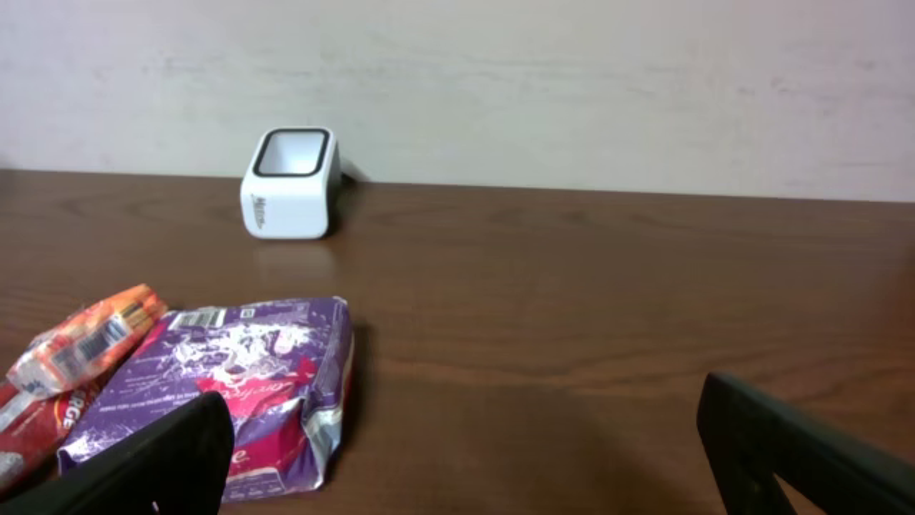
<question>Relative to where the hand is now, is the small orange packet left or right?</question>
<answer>Hmm, left.</answer>
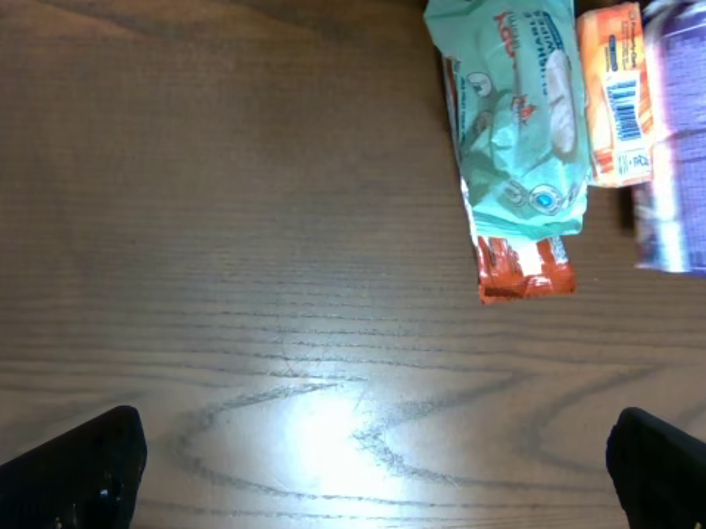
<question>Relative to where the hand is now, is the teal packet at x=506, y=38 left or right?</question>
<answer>Hmm, right.</answer>
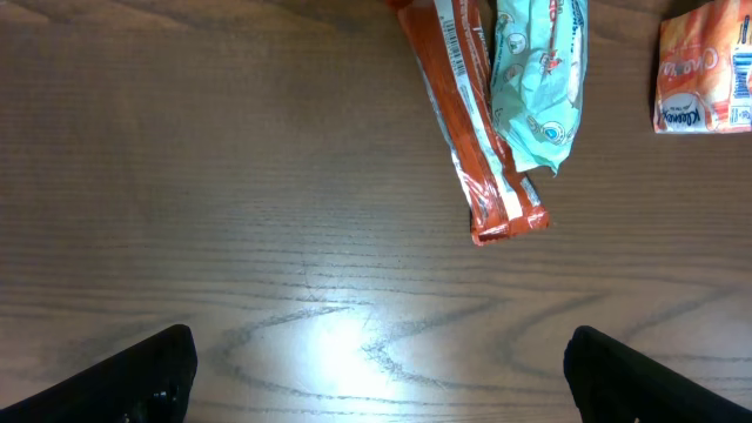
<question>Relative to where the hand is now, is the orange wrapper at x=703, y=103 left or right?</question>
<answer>Hmm, right.</answer>
